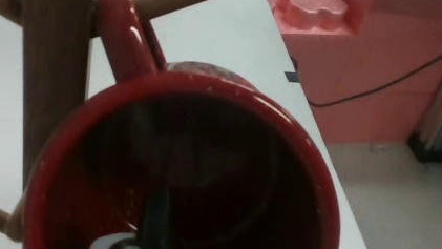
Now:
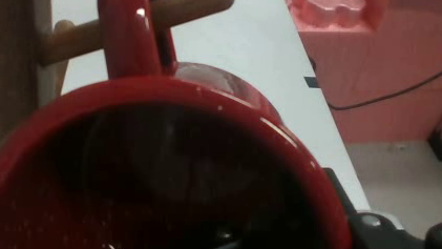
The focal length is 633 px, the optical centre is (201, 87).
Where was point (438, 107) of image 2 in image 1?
[417, 109]
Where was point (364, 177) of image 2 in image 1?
[345, 176]
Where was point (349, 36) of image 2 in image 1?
[330, 38]
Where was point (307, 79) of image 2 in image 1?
[288, 75]
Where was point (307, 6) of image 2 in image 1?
[290, 9]
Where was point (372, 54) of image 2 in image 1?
[353, 56]
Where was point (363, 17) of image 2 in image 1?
[345, 20]
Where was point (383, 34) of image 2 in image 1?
[364, 37]
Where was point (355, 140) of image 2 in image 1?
[337, 140]
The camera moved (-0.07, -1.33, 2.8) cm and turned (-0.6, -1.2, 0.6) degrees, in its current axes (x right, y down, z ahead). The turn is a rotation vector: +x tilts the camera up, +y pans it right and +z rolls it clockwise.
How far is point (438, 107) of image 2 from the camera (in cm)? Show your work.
In image 1: (417, 109)
Lens distortion: small
Corrected for the turn = (417, 109) rotated by (0.6, 1.2, -0.6) degrees = (432, 100)
Disparity in y = 100 - 107 = -7 px, too small to triangulate
Depth by eye ≈ 137.0 cm
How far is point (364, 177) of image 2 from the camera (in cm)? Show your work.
In image 1: (345, 176)
Lens distortion: small
Corrected for the turn = (345, 176) rotated by (0.6, 1.2, -0.6) degrees = (360, 168)
Disparity in y = 168 - 177 = -9 px, too small to triangulate
Depth by eye ≈ 134.2 cm
